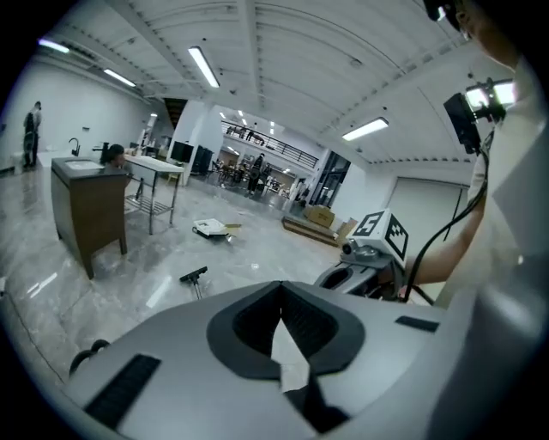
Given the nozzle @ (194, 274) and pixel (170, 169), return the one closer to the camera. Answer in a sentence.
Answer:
Of the nozzle @ (194, 274) and pixel (170, 169), the lower depth value goes to the nozzle @ (194, 274).
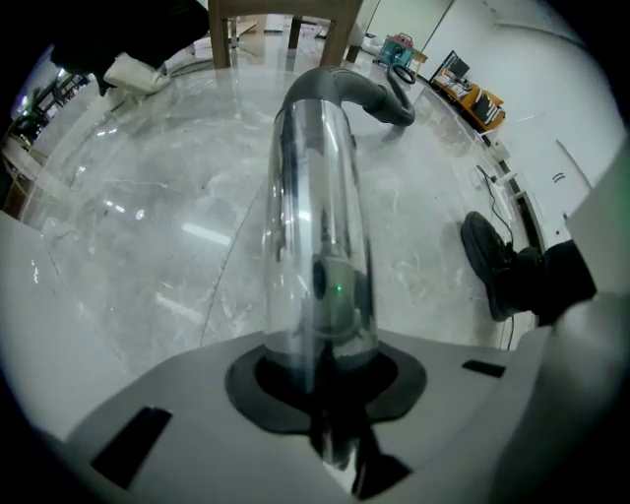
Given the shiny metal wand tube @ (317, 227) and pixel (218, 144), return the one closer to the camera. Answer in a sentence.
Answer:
Of the shiny metal wand tube @ (317, 227) and pixel (218, 144), the lower depth value goes to the shiny metal wand tube @ (317, 227).
